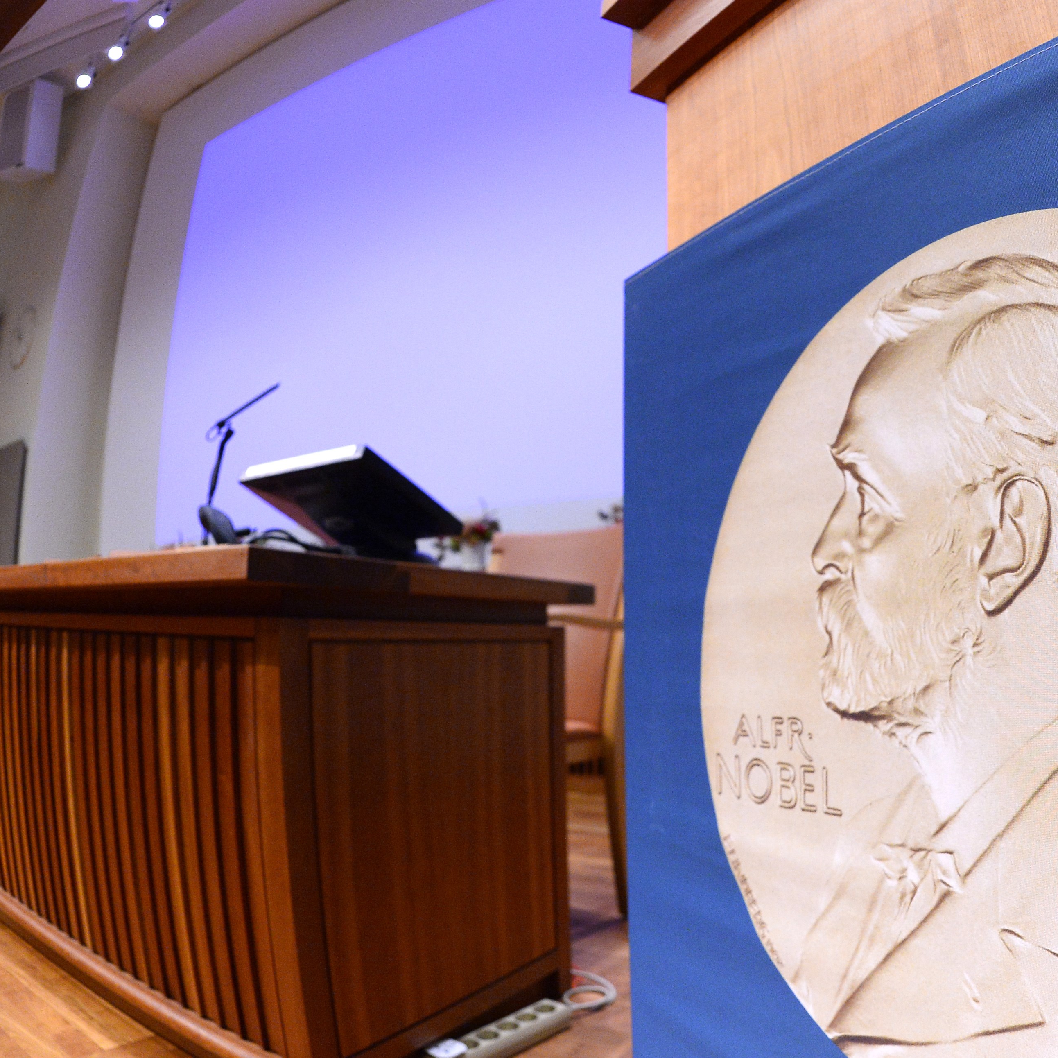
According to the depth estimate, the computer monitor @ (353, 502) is 1.9 m from the camera.
